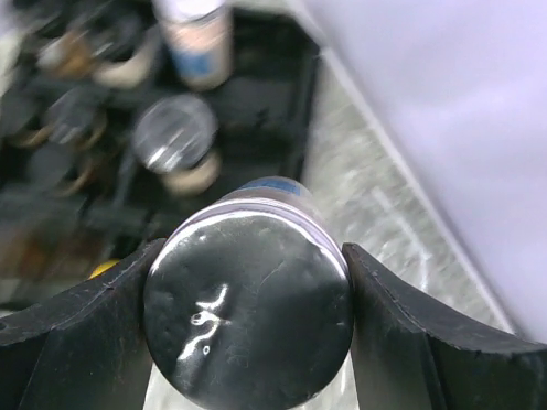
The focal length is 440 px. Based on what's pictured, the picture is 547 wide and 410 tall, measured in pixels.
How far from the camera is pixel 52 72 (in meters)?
0.436

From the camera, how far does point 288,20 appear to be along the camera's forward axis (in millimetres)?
455

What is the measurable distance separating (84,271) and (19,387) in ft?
1.244

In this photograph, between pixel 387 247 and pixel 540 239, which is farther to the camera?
pixel 387 247

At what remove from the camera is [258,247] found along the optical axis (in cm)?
11.9

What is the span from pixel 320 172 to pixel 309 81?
4.12 inches

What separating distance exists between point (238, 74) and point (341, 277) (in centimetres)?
44.4

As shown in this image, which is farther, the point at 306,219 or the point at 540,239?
the point at 540,239

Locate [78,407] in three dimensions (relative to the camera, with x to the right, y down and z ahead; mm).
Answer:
(-37, 39, 82)

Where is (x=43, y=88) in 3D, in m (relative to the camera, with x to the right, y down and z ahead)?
(-0.231, -0.117, 0.427)

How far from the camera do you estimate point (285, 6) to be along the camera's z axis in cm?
54.0

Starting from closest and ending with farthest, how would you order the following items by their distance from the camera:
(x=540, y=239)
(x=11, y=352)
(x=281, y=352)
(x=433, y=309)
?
(x=11, y=352) → (x=433, y=309) → (x=281, y=352) → (x=540, y=239)

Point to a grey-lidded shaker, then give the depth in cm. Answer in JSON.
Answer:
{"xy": [244, 322], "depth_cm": 11.8}

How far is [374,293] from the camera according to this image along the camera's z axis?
10.1cm

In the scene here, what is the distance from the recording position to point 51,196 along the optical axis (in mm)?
413

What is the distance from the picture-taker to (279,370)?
118 mm

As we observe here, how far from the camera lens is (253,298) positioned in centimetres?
11.9
